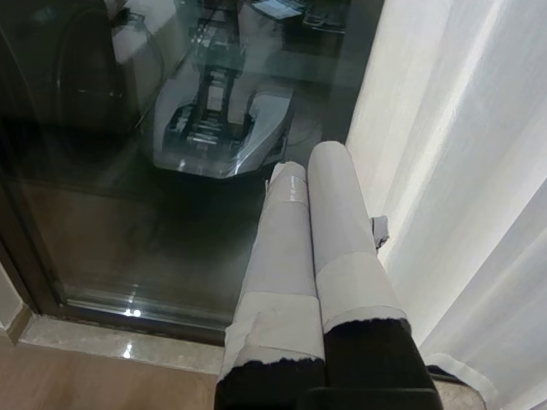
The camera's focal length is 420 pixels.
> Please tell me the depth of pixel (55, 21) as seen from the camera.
60.8 centimetres
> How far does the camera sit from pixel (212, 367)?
108.2 centimetres
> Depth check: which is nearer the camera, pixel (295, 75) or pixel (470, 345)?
Pixel (295, 75)
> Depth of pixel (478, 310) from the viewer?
85.8 centimetres
